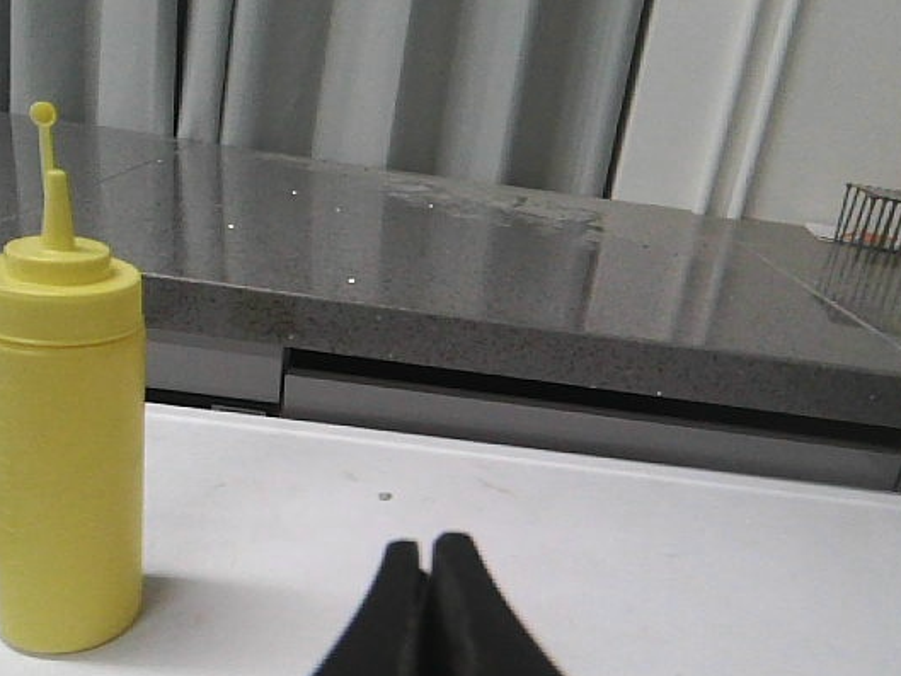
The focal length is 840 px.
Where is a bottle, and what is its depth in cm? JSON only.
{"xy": [55, 305], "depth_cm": 30.2}
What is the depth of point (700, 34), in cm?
106.9
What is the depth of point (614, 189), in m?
1.15
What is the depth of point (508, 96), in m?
1.12
